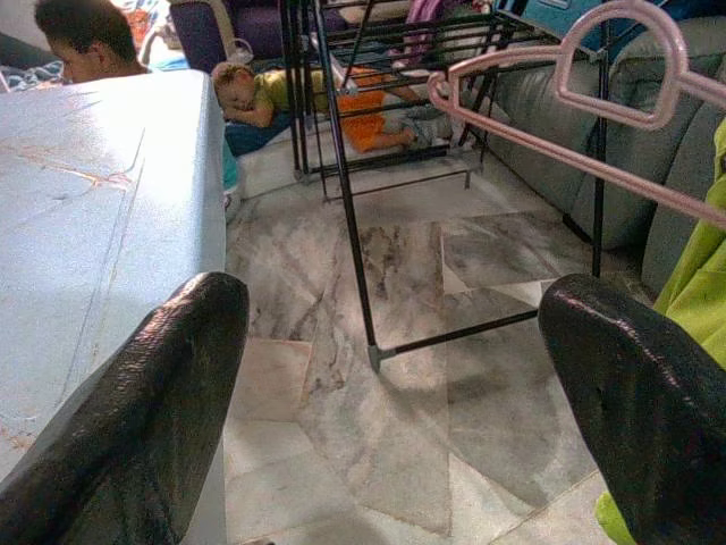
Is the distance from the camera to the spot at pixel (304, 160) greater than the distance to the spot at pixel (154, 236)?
yes
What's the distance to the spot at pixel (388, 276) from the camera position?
around 119.6 centimeters
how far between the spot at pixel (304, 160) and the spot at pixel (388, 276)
around 47.2 centimeters
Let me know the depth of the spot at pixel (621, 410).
around 7.3 centimeters
